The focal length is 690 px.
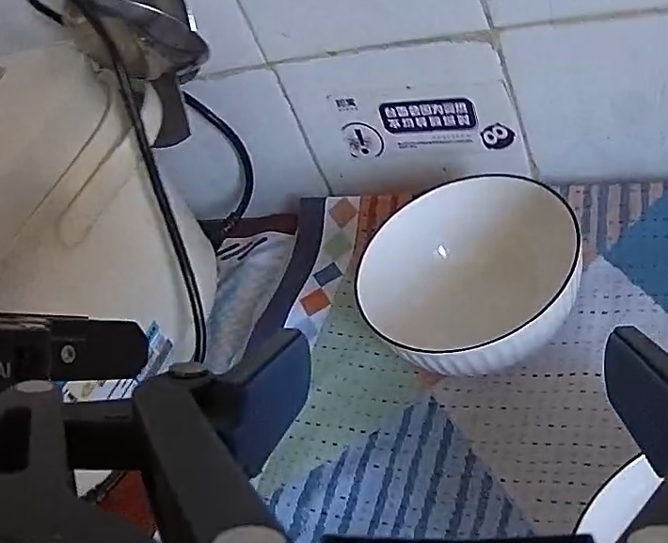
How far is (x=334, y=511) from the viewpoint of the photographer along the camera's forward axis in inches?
13.91

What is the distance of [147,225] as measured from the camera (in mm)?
411

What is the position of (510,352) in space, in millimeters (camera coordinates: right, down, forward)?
(82, 39, 325)

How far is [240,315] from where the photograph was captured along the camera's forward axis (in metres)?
0.48

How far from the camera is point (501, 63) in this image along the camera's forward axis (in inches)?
15.16

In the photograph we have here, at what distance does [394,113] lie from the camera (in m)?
0.44

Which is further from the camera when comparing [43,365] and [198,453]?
[43,365]

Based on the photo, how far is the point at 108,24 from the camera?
0.36 metres

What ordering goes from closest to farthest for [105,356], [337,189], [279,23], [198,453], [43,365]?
[198,453] → [43,365] → [105,356] → [279,23] → [337,189]

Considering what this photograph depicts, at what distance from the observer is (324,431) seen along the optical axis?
389mm

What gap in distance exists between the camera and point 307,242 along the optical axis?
1.626ft

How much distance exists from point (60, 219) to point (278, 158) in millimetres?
199

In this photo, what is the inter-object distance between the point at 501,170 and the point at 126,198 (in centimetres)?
23.6

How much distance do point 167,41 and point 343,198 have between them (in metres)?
0.17

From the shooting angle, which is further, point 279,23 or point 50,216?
point 279,23

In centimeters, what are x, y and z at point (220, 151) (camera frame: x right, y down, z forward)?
(-8.7, -8.8, 52.3)

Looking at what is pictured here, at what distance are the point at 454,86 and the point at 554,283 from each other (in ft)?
0.45

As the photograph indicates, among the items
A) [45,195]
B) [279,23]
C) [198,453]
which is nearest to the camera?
[198,453]

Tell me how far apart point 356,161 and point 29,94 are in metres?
0.23

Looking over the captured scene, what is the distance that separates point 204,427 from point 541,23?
33.5 centimetres

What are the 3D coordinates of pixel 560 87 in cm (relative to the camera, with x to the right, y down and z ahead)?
(13.0, -10.6, 38.2)

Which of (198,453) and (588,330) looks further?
(588,330)

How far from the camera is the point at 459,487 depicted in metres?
0.33
